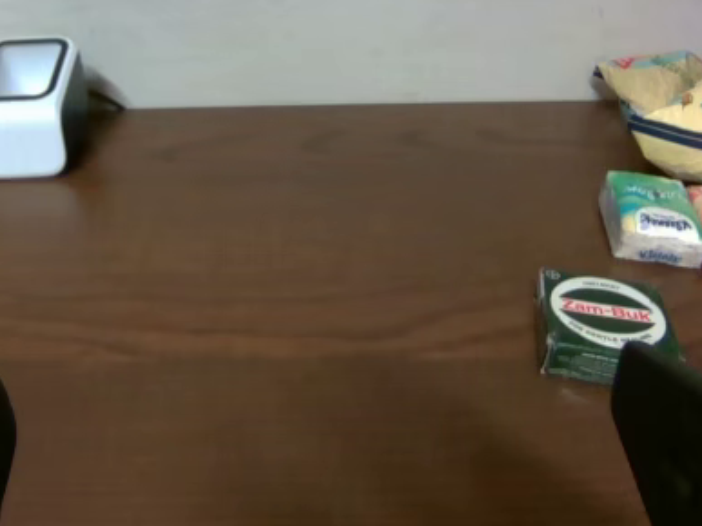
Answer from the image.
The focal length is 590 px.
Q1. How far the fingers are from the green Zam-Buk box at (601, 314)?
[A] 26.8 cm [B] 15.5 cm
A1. A

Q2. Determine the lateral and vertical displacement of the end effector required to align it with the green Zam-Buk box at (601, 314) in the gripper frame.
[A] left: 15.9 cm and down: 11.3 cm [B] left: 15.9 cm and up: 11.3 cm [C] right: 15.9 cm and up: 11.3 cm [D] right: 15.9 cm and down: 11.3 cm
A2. D

